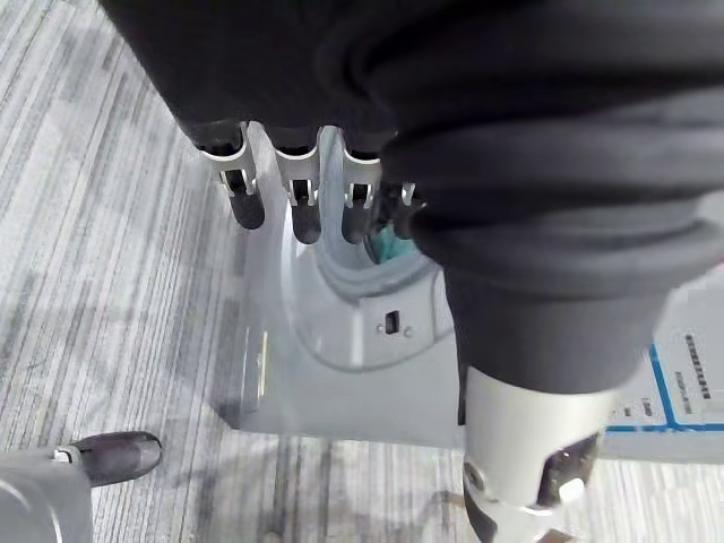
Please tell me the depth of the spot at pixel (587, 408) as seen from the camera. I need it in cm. 6.3
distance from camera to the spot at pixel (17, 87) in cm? 56.4
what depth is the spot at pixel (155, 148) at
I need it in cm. 64.6
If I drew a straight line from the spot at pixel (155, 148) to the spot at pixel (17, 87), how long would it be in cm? 21.9
